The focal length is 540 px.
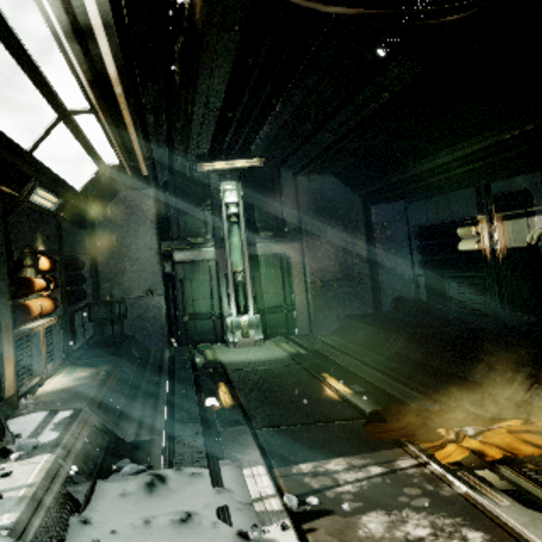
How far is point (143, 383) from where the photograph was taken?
31.9 feet

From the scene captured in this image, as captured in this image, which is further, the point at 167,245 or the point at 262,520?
the point at 167,245

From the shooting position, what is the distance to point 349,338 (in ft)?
42.6

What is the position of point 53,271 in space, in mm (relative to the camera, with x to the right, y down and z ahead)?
(-3859, 7, 9168)

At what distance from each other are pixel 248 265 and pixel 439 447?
8.73 m

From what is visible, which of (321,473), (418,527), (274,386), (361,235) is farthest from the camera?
(361,235)

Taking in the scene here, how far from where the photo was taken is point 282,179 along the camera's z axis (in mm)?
14049

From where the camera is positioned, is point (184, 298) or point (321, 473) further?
point (184, 298)

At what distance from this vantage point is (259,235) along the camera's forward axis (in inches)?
549

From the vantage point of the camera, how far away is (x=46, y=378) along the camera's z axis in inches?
319

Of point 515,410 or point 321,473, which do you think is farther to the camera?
point 515,410

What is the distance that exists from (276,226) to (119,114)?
7694 millimetres

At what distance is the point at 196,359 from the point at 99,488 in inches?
290

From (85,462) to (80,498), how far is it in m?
0.60

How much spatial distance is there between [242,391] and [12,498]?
16.6 ft

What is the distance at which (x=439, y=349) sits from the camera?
30.8ft

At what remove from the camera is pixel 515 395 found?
23.6 feet

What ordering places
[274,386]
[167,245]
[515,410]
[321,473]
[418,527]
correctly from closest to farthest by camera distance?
1. [418,527]
2. [321,473]
3. [515,410]
4. [274,386]
5. [167,245]

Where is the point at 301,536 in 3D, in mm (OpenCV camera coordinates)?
(185, 1919, 4239)

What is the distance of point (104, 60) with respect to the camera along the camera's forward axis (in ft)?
15.9

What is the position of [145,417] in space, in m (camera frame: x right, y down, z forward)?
(-1.77, 2.01, 7.53)

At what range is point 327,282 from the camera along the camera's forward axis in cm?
1427

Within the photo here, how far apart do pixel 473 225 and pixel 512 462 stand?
23.3ft
